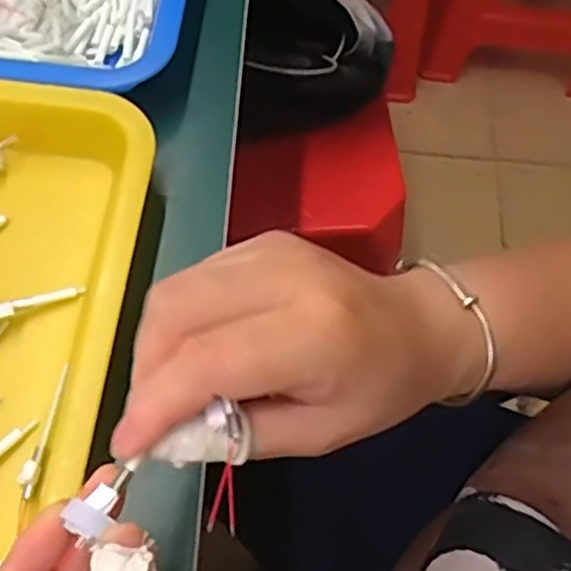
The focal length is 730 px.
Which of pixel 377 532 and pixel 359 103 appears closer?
pixel 377 532

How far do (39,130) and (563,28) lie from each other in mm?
1149

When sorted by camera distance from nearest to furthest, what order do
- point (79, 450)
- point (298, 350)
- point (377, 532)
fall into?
1. point (298, 350)
2. point (79, 450)
3. point (377, 532)

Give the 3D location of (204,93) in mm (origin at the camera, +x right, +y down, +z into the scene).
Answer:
(-47, -111, 420)

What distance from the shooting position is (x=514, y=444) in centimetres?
33.4

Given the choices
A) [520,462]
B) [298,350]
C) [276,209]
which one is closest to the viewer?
[298,350]

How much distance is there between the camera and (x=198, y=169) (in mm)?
394

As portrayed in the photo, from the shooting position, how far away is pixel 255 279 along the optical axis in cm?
23.9

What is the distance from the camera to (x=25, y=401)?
322 mm

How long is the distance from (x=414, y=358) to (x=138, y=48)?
267 millimetres

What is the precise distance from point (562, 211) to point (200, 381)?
3.930ft

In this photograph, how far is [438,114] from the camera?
1364mm

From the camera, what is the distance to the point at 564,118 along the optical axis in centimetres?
136.8

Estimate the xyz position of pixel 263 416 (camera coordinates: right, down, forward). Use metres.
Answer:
(-0.007, 0.045, 0.249)

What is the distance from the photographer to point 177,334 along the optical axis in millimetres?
231

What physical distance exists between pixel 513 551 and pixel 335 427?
0.096 metres

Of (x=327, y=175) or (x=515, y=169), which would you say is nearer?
(x=327, y=175)

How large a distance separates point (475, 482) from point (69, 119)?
26.8 centimetres

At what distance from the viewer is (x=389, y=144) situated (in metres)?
0.715

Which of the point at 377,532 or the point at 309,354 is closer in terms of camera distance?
the point at 309,354

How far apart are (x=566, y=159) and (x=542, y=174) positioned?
0.052 meters

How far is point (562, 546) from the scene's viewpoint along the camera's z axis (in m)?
0.274

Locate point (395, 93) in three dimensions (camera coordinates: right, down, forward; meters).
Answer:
(0.205, -0.360, 1.382)
